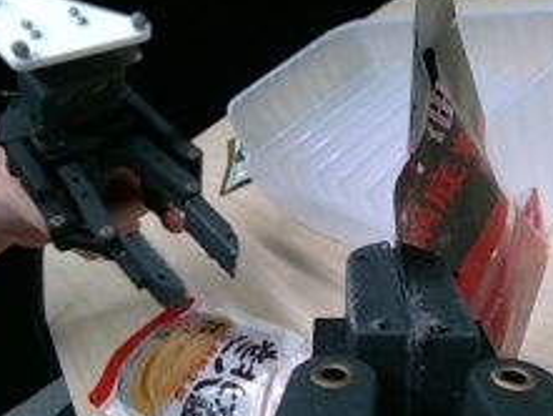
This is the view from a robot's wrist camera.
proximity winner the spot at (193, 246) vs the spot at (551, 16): the spot at (551, 16)
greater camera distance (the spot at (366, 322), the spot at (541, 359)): the spot at (541, 359)
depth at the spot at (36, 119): 288 mm
